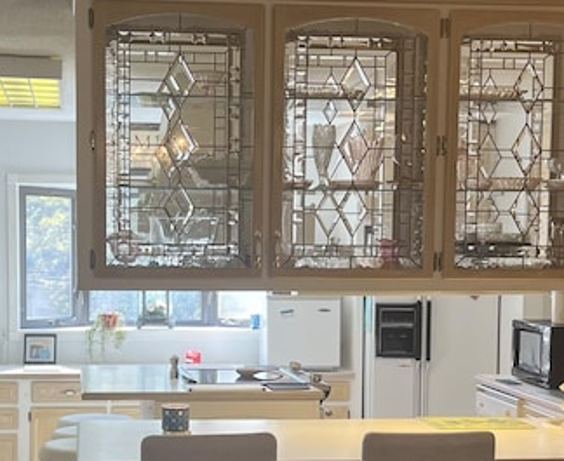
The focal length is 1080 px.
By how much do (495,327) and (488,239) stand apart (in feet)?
12.0

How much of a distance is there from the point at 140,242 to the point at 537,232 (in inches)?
50.3

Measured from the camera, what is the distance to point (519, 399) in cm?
510

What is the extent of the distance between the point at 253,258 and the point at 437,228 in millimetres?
592

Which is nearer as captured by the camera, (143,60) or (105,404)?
(143,60)

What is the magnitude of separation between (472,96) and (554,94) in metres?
0.28

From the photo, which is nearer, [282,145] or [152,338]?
[282,145]

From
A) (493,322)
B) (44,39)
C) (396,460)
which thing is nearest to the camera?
(396,460)

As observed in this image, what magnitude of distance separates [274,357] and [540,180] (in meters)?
4.13

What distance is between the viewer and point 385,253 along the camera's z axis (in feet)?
11.4

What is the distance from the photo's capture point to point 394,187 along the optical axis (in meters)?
3.46

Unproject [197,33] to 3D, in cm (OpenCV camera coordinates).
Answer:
(-27, -62, 339)

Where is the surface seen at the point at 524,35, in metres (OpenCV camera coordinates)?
(0.79, -0.63, 3.41)

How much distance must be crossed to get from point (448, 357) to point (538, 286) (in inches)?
144

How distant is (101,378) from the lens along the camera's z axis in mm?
5415

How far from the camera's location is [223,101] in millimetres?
3417

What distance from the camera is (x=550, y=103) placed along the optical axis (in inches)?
136

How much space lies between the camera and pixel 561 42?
3.42 meters

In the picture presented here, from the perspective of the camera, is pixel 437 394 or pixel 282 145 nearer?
pixel 282 145

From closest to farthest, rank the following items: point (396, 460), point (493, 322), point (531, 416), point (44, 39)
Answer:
1. point (396, 460)
2. point (44, 39)
3. point (531, 416)
4. point (493, 322)

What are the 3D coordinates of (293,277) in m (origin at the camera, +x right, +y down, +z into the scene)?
(0.04, 0.15, 3.40)

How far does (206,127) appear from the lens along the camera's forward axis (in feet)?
11.2

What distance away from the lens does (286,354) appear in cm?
735
